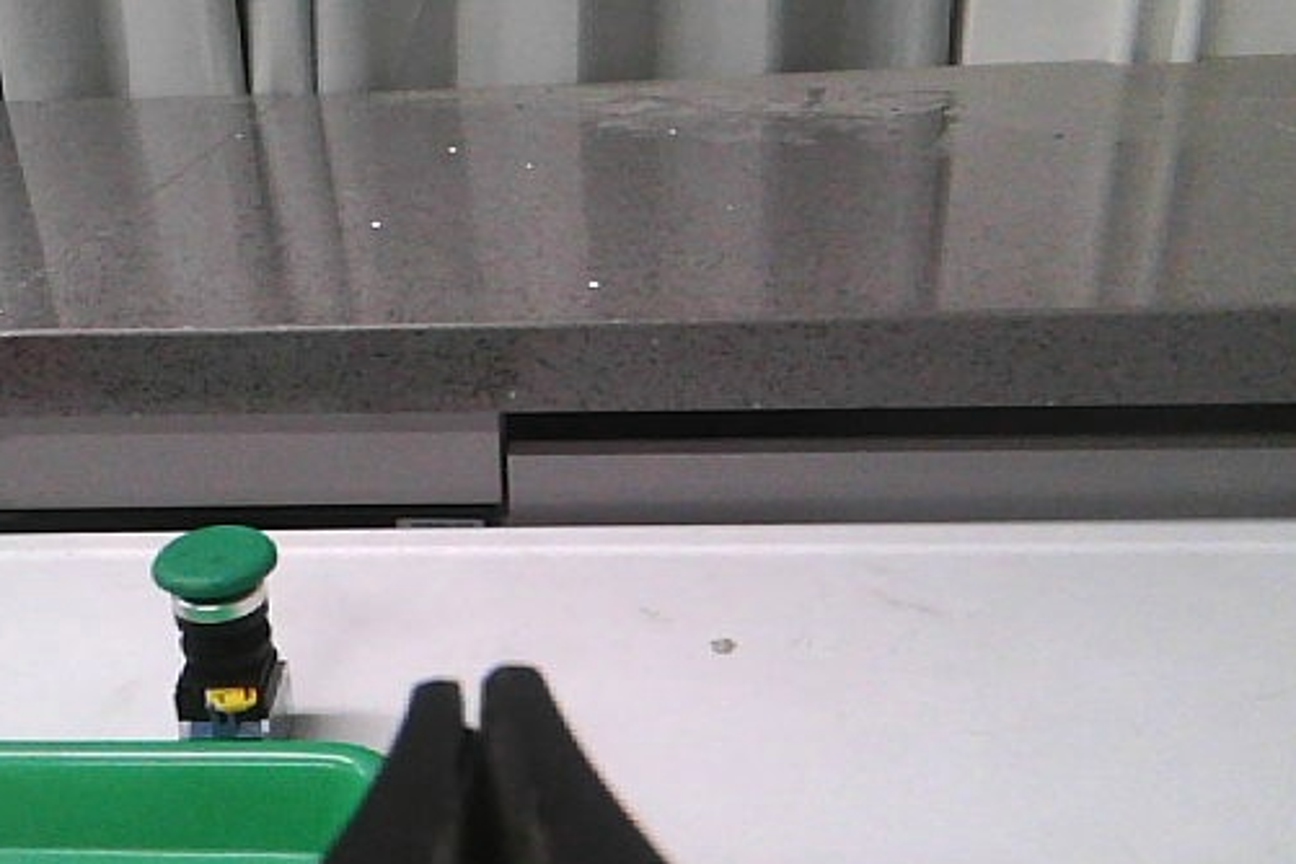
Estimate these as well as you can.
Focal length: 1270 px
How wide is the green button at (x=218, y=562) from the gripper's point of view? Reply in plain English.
Width-wise, the green button at (x=218, y=562) comes in at 3.7 centimeters.
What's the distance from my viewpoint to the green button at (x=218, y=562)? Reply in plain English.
In this image, the depth of the green button at (x=218, y=562) is roughly 39.4 centimeters.
